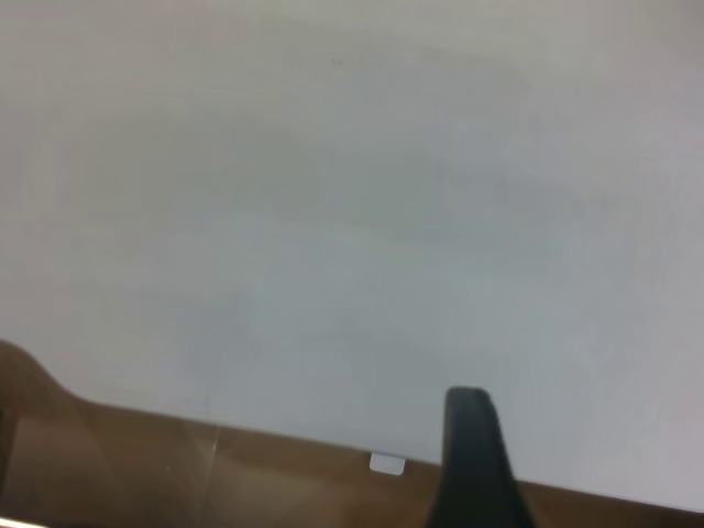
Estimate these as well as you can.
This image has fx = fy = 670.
Of the point at (384,480) and the point at (677,92), the lower depth value goes to the point at (384,480).
Between the point at (630,386) and the point at (638,77), the one more in the foreground is the point at (630,386).
The point at (701,421) sits 40.5 centimetres from the camera.
